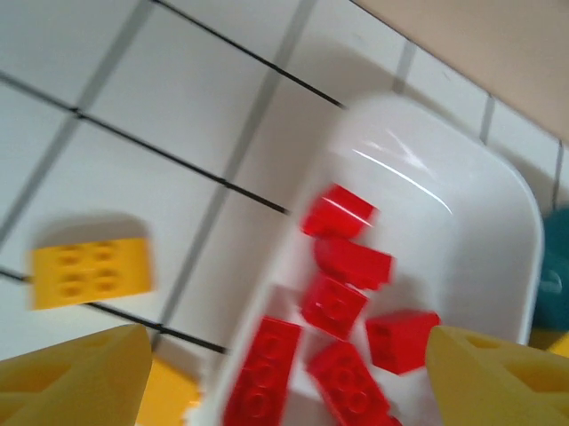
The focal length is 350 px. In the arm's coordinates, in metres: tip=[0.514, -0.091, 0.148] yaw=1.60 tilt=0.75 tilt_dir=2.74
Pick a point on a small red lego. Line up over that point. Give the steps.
Small red lego: pixel (332, 305)
Going straight down, the gripper lands at: (206, 311)
Gap right in the picture ~ 0.073 m
Gap up in the picture ~ 0.004 m
Picture right, in the arm's axes = (cos(yaw), sin(yaw)) = (cos(1.60), sin(1.60)) = (-0.029, 1.000)
Picture up, in the arm's axes = (-sin(yaw), cos(yaw)) = (-1.000, -0.029)
Move = gap right * picture right + gap up * picture up = 0.073 * (-0.029, 1.000) + 0.004 * (-1.000, -0.029) = (-0.006, 0.073) m
Goal = tip + move = (0.514, -0.091) + (-0.006, 0.073) = (0.508, -0.018) m
Length of the move = sqrt((-0.006)**2 + 0.073**2) = 0.073 m
Lined up before the move (within 0.02 m)? 0.073 >= 0.02, so no
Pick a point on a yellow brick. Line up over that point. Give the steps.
Yellow brick: pixel (85, 272)
Going straight down, the gripper lands at: (206, 311)
Gap right in the picture ~ -0.066 m
Gap up in the picture ~ 0.022 m
Picture right, in the arm's axes = (cos(yaw), sin(yaw)) = (cos(1.60), sin(1.60)) = (-0.029, 1.000)
Picture up, in the arm's axes = (-sin(yaw), cos(yaw)) = (-1.000, -0.029)
Move = gap right * picture right + gap up * picture up = -0.066 * (-0.029, 1.000) + 0.022 * (-1.000, -0.029) = (-0.020, -0.067) m
Goal = tip + move = (0.514, -0.091) + (-0.020, -0.067) = (0.494, -0.158) m
Length of the move = sqrt((-0.020)**2 + (-0.067)**2) = 0.070 m
Lined up before the move (within 0.02 m)? 0.070 >= 0.02, so no
